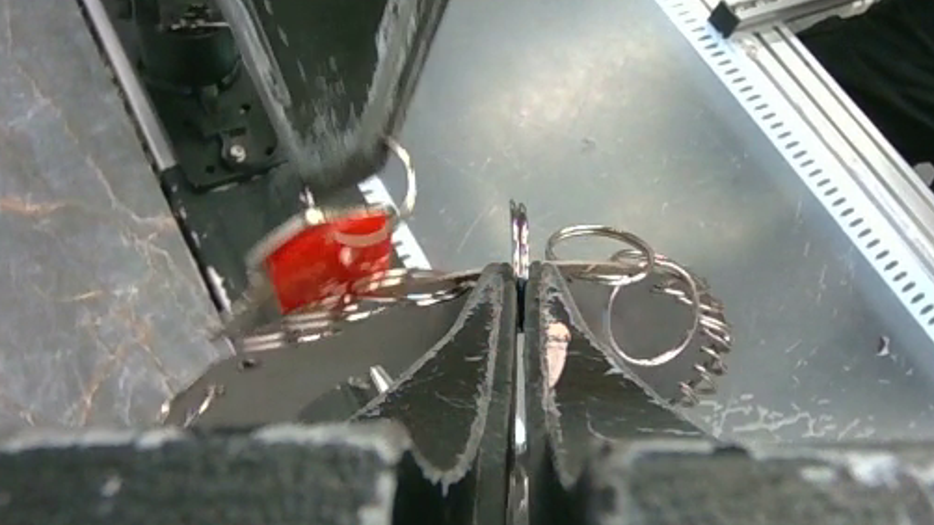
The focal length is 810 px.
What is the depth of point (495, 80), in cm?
64.7
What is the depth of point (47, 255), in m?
0.465
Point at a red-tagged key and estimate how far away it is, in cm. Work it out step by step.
Position in the image: (330, 254)
Edge pixels: (267, 276), (387, 236)
Size in pixels = sqrt((387 - 267)**2 + (276 - 236)**2) = 126 px
Actual size ~ 2.3 cm
Depth = focal length * actual size / size in pixels = 810 * 2.3 / 126 = 14.8 cm
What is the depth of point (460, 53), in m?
0.652
